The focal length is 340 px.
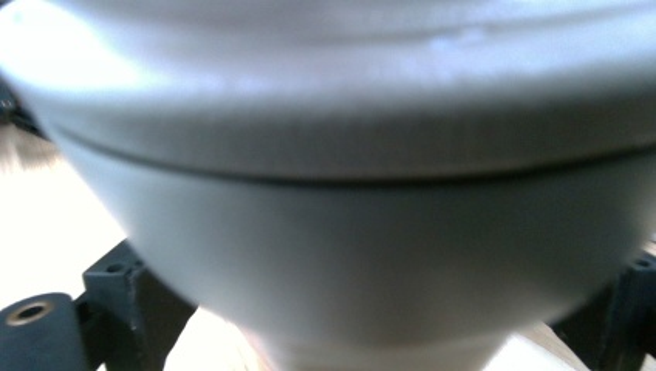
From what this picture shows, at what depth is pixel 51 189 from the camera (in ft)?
0.788

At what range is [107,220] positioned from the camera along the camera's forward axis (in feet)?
0.696

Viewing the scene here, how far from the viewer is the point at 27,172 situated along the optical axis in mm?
257

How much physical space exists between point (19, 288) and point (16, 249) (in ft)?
0.112

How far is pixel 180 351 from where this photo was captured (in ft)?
0.482

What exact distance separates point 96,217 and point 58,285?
50mm

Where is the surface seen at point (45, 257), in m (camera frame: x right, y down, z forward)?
(-0.163, 0.042, 0.193)

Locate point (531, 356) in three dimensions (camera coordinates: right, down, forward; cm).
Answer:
(7.4, 6.2, 12.2)

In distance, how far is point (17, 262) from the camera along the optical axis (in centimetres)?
19.1

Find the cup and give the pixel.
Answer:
(348, 232)

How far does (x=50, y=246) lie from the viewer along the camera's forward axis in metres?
0.199

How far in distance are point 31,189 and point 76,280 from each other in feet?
0.367

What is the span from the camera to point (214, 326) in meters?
0.153

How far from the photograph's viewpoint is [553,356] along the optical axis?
4.75 inches
